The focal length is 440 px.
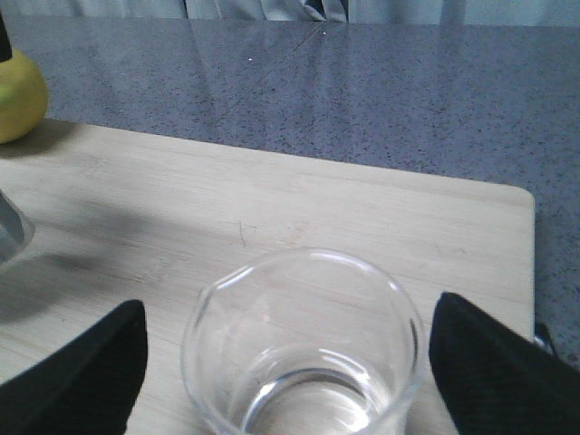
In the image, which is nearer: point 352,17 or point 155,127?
point 155,127

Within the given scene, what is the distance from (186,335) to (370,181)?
125 millimetres

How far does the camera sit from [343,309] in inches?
6.52

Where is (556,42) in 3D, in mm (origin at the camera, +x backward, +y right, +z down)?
(-429, 252, -159)

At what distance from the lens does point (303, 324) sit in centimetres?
16.2

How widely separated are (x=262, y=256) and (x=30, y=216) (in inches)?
5.16

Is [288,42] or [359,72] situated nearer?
[359,72]

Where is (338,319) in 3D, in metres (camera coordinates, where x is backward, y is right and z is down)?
(-0.162, 0.016, 0.041)

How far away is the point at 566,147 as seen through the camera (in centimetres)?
28.1

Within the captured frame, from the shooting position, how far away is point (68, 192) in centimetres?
25.0

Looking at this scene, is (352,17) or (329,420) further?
(352,17)

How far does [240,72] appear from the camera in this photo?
43.5cm

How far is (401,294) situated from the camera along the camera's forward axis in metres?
0.17

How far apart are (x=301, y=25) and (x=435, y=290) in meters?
0.45

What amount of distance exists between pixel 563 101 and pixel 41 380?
1.213 feet

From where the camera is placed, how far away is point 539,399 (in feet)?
0.23

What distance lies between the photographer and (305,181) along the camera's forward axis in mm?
242

